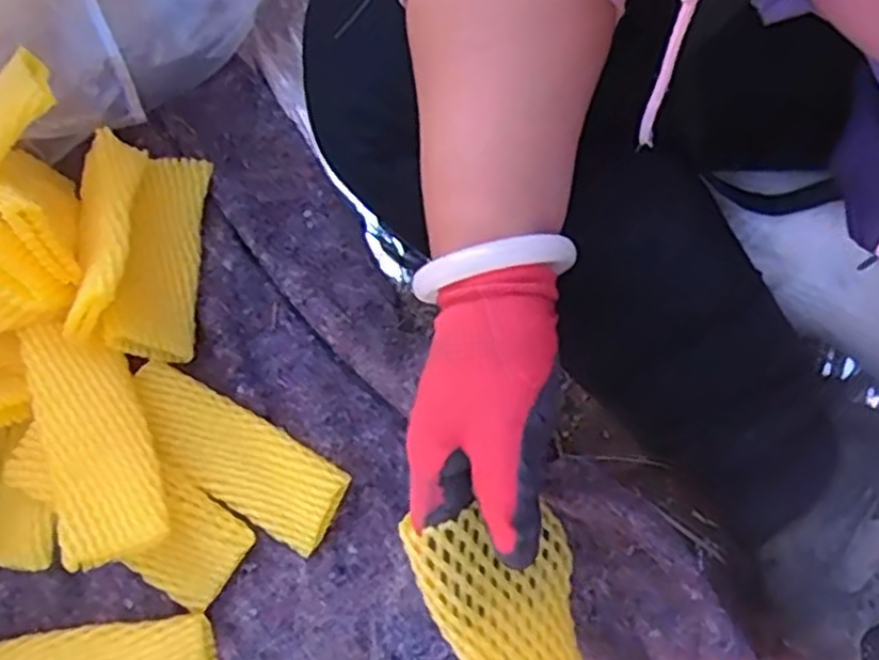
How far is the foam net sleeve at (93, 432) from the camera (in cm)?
47.0
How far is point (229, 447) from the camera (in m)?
0.490
